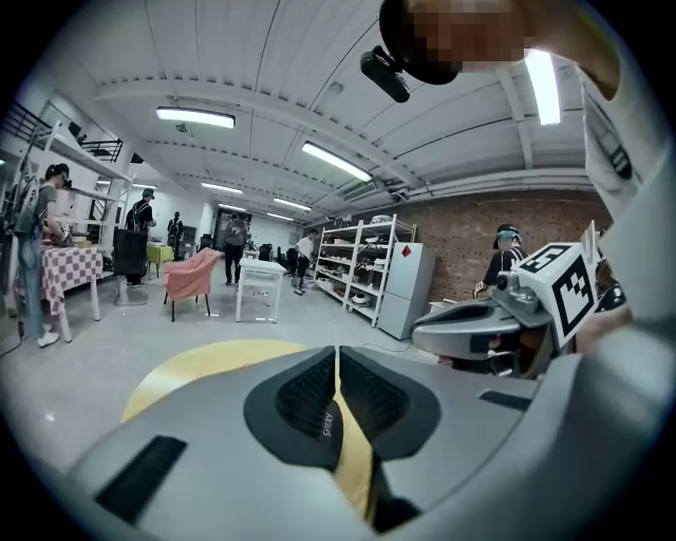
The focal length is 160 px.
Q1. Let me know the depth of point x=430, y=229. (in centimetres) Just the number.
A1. 268

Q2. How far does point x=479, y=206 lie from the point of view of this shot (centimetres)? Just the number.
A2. 192

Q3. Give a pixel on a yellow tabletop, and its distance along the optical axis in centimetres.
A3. x=201, y=364, 31 cm

